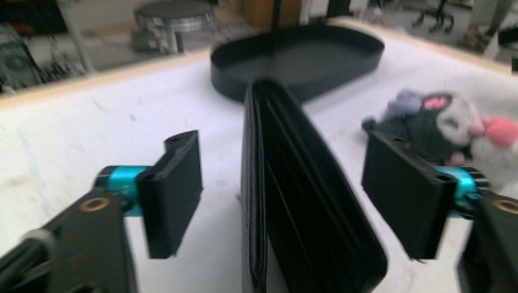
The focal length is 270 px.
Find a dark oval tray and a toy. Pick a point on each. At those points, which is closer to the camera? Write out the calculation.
Dark oval tray: pixel (312, 57), depth: about 44.3 cm
Toy: pixel (434, 119), depth: about 22.8 cm
Comparison: 22.8 < 44.3
Answer: toy
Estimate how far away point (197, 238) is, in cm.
17.6
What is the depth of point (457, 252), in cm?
17.9
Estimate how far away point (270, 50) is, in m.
0.431
